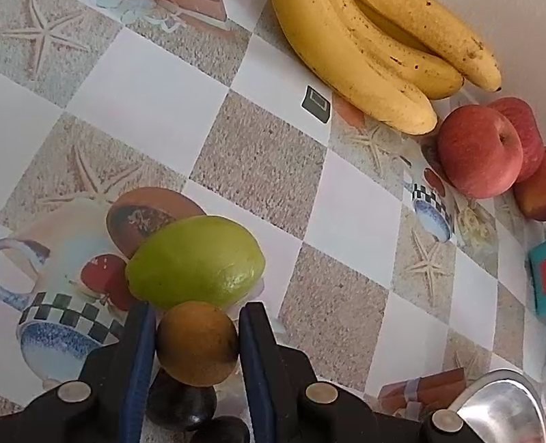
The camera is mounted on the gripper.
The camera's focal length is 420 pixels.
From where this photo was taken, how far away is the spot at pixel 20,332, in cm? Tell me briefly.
It's about 13.6cm away.
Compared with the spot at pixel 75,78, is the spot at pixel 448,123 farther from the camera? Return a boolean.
True
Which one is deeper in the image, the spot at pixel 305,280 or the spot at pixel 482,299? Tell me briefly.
The spot at pixel 482,299 is farther.
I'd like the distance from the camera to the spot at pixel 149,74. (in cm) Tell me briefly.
Close to 19.9cm.
